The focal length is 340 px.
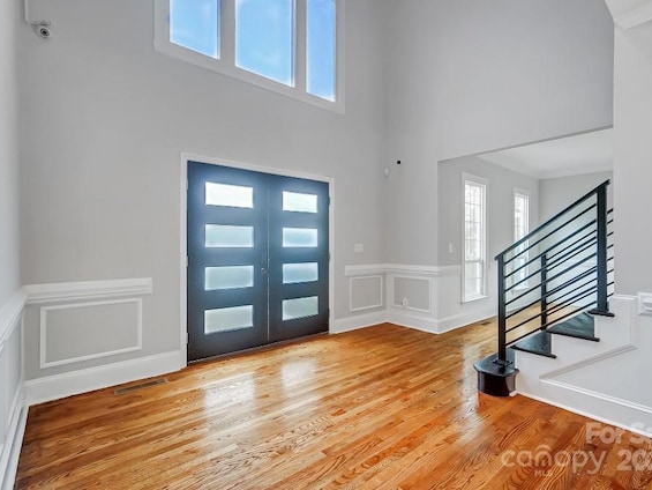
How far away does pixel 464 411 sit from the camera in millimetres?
2491

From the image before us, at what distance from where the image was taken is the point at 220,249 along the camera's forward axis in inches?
147

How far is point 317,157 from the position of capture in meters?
4.54

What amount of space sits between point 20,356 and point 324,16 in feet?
16.2

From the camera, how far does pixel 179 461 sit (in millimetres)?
1973

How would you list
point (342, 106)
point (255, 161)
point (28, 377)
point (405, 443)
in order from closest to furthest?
1. point (405, 443)
2. point (28, 377)
3. point (255, 161)
4. point (342, 106)

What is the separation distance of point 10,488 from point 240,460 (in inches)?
43.1

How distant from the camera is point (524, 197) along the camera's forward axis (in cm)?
676

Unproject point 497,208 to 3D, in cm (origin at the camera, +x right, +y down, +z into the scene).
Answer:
(302, -64, 595)

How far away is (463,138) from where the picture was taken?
4.30 m

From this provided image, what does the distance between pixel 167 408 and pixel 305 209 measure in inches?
105

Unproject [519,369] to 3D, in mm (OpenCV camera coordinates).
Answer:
(1588, 1015, 2777)

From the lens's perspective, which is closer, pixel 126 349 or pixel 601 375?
pixel 601 375

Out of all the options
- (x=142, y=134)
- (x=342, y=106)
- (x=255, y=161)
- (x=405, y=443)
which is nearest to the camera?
(x=405, y=443)

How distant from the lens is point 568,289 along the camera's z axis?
22.7ft

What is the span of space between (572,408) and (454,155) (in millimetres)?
3053

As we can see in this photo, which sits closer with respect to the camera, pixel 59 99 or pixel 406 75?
pixel 59 99

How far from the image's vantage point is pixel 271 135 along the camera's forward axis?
13.4 feet

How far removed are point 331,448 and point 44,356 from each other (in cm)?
238

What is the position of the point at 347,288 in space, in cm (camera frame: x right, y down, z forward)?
(31, 61, 487)

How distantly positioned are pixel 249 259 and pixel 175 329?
3.42ft

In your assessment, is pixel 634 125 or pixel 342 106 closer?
pixel 634 125

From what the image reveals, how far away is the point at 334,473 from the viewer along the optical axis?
185cm
